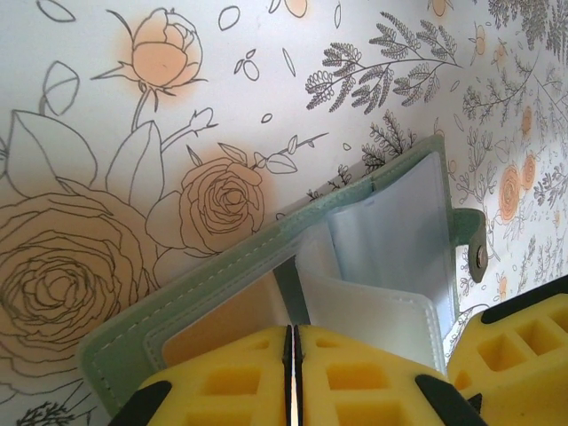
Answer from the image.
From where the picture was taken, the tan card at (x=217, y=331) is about 0.089 meters away.
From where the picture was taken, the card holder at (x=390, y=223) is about 0.136 meters away.
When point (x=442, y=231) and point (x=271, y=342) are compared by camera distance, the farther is point (x=442, y=231).
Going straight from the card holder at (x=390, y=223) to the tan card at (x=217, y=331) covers 0.080 meters.
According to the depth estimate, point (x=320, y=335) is 0.082 meters from the camera.
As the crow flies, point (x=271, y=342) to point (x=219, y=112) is 0.059 meters.
